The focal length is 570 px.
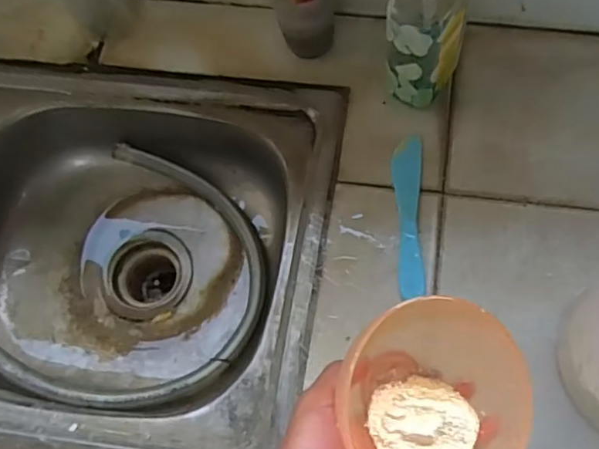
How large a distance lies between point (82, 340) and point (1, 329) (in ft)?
0.28

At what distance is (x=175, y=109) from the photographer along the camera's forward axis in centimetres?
65.0

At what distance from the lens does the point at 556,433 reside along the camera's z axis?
18.25 inches

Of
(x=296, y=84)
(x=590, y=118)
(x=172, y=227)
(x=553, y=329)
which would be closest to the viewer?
(x=553, y=329)

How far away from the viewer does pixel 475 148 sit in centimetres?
56.9

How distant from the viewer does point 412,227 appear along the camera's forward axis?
0.54 metres

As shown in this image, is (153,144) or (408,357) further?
(153,144)

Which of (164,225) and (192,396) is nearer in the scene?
(192,396)

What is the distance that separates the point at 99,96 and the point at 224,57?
145 millimetres

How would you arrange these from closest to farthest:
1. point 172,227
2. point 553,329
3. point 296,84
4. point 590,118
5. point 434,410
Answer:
1. point 434,410
2. point 553,329
3. point 590,118
4. point 296,84
5. point 172,227

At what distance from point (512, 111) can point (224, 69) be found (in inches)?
12.45

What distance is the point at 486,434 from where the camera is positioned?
361mm

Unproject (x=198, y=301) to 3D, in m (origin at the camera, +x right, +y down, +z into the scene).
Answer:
(-0.115, 0.089, 0.676)

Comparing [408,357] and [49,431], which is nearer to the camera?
[408,357]

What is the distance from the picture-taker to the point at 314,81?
622 millimetres

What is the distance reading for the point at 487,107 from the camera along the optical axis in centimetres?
58.3

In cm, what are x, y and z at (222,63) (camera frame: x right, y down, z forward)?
(-8.3, -17.9, 64.5)

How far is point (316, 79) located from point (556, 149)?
10.32 inches

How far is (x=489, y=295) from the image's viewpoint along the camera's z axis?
1.689 feet

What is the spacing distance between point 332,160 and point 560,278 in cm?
25.0

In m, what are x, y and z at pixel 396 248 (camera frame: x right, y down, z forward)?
(0.094, 0.022, 0.540)

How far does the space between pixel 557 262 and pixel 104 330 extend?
0.49 meters

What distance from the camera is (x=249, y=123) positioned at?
62.9 centimetres
